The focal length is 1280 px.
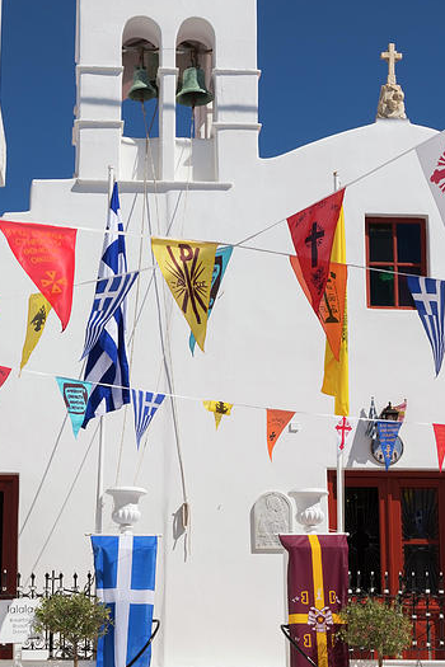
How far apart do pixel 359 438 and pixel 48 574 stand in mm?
3762

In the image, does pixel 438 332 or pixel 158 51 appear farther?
pixel 158 51

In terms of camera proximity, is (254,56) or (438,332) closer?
(438,332)

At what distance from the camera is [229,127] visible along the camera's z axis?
14909mm

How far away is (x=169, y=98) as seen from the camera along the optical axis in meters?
14.7

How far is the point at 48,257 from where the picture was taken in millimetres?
9042

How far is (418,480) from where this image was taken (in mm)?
14963

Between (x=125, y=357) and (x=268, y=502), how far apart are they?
3.96 metres

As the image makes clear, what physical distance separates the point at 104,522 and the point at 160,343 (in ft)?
6.81

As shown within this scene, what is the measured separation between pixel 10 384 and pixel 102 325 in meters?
3.68

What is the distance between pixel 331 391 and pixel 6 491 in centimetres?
477

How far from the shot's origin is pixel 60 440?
1427 centimetres

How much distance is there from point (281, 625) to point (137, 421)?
2.50 meters

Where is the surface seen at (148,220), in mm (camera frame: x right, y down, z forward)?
(-853, -1298, 14682)

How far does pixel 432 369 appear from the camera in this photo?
1488 cm

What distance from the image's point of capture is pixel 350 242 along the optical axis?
15061mm

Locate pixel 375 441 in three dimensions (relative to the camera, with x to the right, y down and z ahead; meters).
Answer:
(1.72, 1.21, 14.60)

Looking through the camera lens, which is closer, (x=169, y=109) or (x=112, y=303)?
(x=112, y=303)

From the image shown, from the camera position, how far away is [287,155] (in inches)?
596

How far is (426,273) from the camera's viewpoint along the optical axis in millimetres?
15145

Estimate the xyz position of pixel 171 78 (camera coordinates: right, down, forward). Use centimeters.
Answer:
(-60, -297, 1477)
